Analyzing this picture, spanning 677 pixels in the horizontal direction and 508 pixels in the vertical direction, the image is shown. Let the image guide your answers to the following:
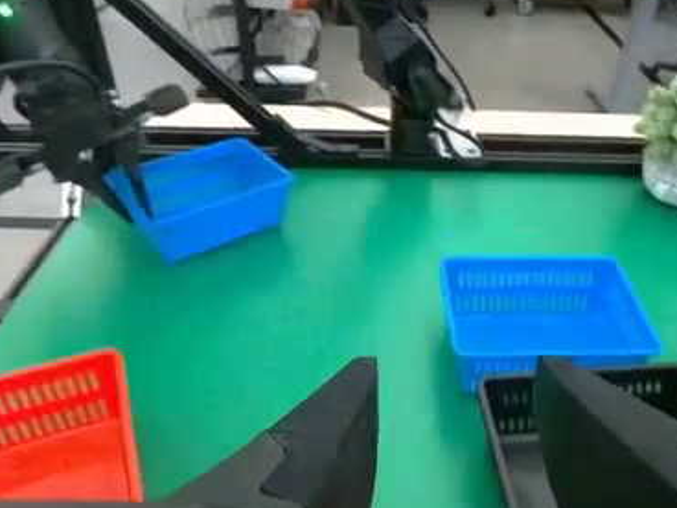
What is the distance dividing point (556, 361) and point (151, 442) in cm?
37.6

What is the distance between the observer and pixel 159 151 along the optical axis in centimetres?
73.7

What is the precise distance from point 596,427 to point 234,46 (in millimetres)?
2887

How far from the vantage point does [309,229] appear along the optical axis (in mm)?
623

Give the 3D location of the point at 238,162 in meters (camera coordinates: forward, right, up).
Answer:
(0.649, -0.104, 0.095)

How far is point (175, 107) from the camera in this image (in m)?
0.537

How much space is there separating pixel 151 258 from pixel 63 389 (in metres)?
0.200

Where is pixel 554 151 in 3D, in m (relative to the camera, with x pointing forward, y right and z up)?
(0.728, 0.271, 0.128)

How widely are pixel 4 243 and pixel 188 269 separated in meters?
1.869

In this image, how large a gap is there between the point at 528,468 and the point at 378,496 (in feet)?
0.335

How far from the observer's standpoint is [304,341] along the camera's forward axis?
492 millimetres

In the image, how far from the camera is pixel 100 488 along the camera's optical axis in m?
0.387

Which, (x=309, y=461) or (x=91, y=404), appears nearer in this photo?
(x=309, y=461)

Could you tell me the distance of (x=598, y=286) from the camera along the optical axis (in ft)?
1.581

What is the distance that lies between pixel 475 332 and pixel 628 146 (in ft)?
1.303

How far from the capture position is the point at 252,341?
494 millimetres

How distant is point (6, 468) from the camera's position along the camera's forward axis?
401 millimetres

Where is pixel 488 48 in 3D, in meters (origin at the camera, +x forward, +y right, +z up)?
(3.520, 0.897, 1.217)

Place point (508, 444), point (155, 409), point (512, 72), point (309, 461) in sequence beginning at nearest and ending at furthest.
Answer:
point (309, 461), point (508, 444), point (155, 409), point (512, 72)

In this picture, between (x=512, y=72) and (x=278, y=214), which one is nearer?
(x=278, y=214)

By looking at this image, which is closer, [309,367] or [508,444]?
[508,444]

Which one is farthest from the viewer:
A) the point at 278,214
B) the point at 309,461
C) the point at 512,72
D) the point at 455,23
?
the point at 455,23

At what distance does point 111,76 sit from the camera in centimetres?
68.9
